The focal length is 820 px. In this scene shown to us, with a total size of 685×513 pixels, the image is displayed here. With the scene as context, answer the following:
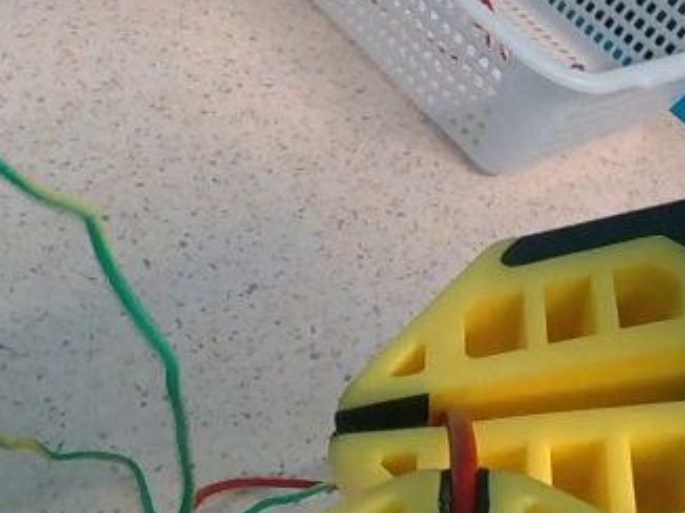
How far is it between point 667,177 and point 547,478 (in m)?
0.482

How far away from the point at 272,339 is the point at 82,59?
20.2 cm

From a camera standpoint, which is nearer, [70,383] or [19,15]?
[70,383]

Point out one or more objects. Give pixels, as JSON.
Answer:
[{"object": "green-and-yellow cables", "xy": [118, 289]}]

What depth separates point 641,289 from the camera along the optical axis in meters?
0.121

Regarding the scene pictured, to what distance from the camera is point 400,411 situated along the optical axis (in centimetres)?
12.7

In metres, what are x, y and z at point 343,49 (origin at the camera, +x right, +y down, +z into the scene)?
(0.002, -0.135, 0.536)

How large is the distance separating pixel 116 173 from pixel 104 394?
4.84 inches

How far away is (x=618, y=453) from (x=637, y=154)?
48.7 cm

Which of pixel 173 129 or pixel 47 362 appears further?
pixel 173 129

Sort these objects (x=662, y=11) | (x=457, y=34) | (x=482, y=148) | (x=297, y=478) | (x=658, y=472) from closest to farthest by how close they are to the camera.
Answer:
1. (x=658, y=472)
2. (x=297, y=478)
3. (x=457, y=34)
4. (x=482, y=148)
5. (x=662, y=11)

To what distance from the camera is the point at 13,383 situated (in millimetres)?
322

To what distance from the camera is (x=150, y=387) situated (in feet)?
1.100

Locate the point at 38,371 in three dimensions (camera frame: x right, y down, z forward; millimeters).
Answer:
(-113, 43, 328)

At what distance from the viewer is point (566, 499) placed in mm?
82

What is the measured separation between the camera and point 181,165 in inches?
16.71

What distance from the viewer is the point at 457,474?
90 mm

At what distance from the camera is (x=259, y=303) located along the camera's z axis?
0.377m
